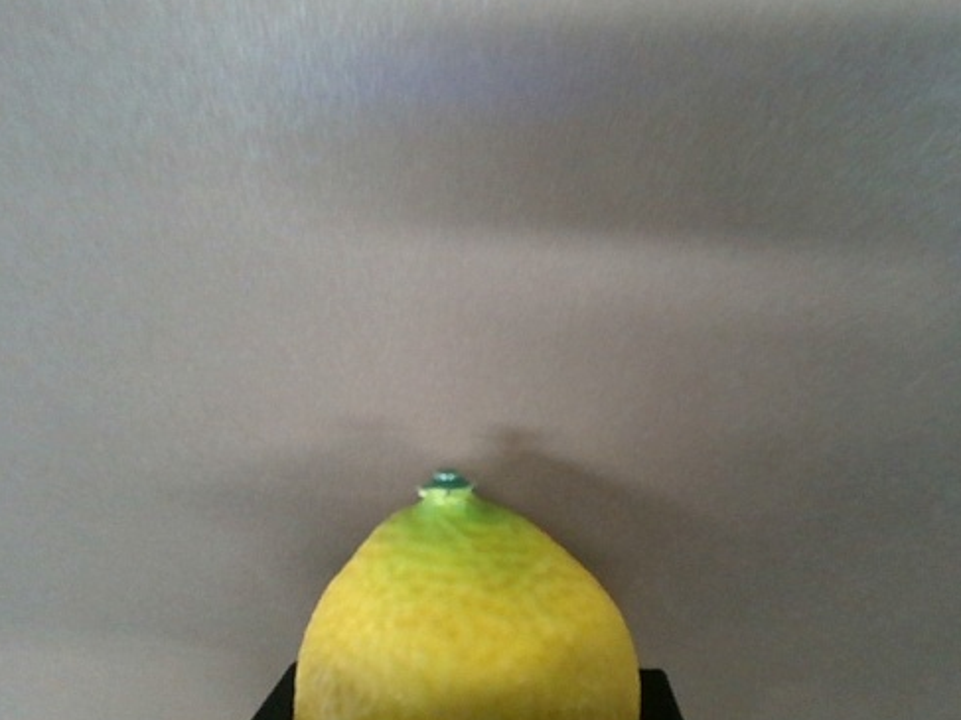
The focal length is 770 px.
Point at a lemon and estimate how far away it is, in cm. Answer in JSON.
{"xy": [468, 667], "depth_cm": 11.8}
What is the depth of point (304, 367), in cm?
14.6
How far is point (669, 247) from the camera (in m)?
0.13
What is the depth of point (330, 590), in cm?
13.8
